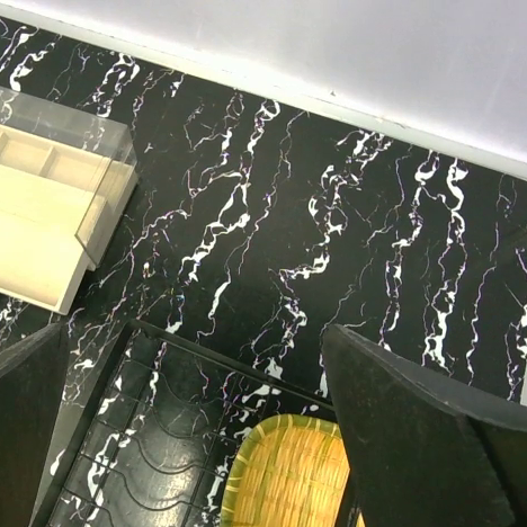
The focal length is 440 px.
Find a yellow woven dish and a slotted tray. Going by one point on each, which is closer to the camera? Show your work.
Yellow woven dish: pixel (288, 473), depth: about 42.3 cm
Slotted tray: pixel (173, 405), depth: about 47.8 cm
Depths: 42.3 < 47.8
Closer: yellow woven dish
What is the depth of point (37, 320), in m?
0.508
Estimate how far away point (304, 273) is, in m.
0.523
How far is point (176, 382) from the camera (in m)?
0.486
